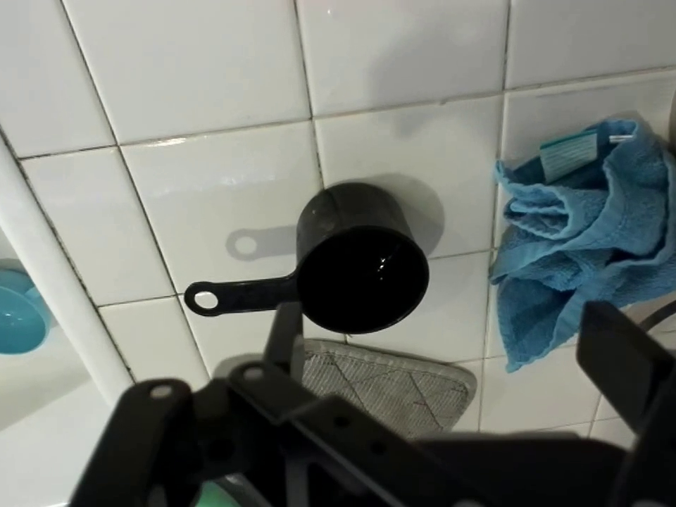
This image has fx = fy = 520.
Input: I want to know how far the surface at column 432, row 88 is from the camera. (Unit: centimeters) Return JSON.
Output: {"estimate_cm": 29.0}
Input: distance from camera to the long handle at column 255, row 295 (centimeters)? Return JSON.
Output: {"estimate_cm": 28.7}
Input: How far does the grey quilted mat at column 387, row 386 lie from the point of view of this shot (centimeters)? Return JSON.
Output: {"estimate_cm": 41.7}
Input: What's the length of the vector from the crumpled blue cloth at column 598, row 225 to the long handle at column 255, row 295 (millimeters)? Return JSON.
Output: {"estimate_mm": 189}
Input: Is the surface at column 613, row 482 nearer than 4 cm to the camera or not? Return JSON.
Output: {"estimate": false}
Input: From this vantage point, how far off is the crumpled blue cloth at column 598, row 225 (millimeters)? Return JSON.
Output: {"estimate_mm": 274}
